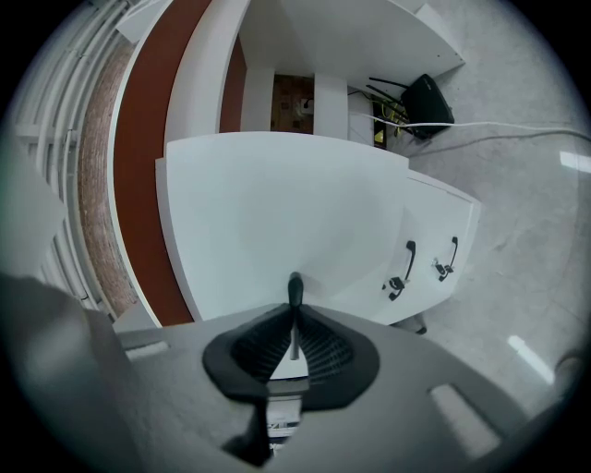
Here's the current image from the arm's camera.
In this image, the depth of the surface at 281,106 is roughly 0.54 metres.
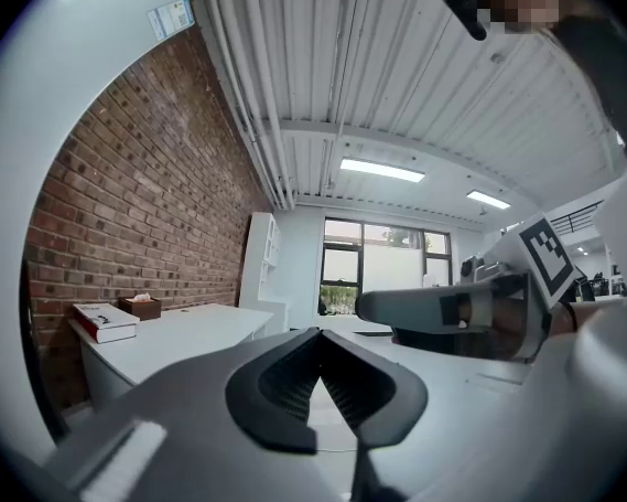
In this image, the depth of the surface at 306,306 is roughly 3.31 metres.
